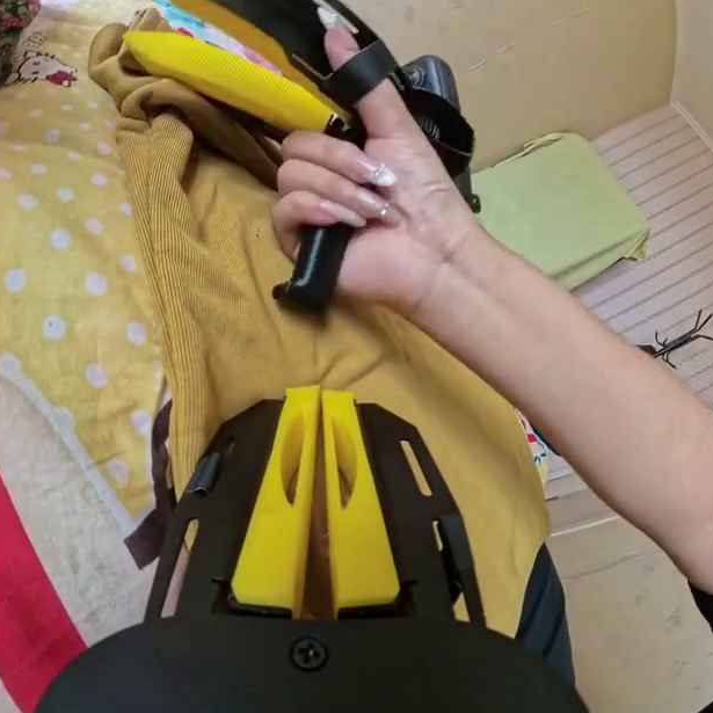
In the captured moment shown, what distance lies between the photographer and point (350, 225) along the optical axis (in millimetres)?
157

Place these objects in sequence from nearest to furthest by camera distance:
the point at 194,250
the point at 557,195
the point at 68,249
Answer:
the point at 68,249 → the point at 194,250 → the point at 557,195

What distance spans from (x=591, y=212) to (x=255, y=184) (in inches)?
95.66

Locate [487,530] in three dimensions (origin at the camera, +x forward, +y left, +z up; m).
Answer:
(0.226, -0.108, -0.134)

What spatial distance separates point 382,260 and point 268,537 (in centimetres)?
13.2

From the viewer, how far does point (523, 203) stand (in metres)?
1.955

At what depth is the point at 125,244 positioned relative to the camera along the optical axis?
102 mm

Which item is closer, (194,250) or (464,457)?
(194,250)

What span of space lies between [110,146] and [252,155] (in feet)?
0.309

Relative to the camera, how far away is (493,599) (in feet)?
0.619

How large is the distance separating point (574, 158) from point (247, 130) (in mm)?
2603

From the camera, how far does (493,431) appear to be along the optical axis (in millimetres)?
338

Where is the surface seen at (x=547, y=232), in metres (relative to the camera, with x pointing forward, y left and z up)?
(1.899, -1.262, 0.840)

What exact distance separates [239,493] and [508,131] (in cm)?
249.1

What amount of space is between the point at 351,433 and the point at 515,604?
266 millimetres

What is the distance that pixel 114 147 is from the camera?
4.64 inches

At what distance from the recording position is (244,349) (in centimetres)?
12.2

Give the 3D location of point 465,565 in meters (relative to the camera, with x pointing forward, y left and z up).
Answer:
(0.064, -0.027, -0.047)

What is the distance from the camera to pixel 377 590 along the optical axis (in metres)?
0.057

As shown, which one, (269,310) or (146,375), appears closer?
(146,375)

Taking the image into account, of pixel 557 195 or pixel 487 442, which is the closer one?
pixel 487 442

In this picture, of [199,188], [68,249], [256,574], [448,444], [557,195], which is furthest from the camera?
[557,195]

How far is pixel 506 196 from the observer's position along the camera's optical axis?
1995 mm
